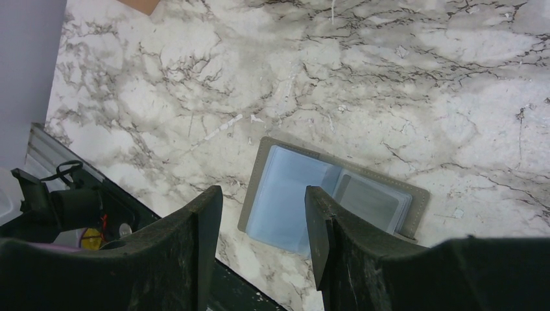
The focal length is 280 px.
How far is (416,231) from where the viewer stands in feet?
0.769

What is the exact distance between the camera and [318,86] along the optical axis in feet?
0.910

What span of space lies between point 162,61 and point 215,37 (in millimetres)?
98

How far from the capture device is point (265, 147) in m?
0.280

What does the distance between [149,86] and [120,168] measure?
0.138 m

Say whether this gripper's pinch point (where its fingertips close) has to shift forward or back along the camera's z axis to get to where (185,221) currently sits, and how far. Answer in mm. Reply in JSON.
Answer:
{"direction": "back", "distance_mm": 56}

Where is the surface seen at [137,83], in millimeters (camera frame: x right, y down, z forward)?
(-210, -111, 418)

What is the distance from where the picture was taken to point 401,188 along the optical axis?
0.240m

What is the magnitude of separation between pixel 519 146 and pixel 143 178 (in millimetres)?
429

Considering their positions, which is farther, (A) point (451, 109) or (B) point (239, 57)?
(B) point (239, 57)

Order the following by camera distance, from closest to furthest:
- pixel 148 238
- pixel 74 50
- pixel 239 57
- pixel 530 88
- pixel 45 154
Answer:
pixel 148 238
pixel 530 88
pixel 239 57
pixel 74 50
pixel 45 154

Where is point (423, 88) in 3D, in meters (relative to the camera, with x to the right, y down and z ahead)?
(0.121, -0.057, 0.232)

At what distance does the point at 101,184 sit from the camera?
45.4 centimetres

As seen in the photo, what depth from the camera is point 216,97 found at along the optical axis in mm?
341

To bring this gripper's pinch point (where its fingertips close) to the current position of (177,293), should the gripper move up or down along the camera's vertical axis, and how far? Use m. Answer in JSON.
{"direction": "down", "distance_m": 0.020}

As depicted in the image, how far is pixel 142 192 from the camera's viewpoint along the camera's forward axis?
41.2 centimetres

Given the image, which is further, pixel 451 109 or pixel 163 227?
pixel 451 109

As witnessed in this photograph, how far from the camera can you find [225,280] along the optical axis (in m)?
0.336

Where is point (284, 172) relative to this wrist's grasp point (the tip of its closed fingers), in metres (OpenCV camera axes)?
(0.013, -0.004, 0.113)

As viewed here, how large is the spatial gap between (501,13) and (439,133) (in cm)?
9.6

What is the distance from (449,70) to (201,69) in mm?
271

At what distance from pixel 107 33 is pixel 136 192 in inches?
10.51

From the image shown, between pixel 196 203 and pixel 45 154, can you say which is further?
pixel 45 154

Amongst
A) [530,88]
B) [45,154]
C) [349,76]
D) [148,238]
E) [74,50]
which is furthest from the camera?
[45,154]

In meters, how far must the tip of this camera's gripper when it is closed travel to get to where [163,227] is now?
0.068

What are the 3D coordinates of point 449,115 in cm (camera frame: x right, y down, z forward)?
(13.7, -3.3, 22.3)

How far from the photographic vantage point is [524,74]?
200 millimetres
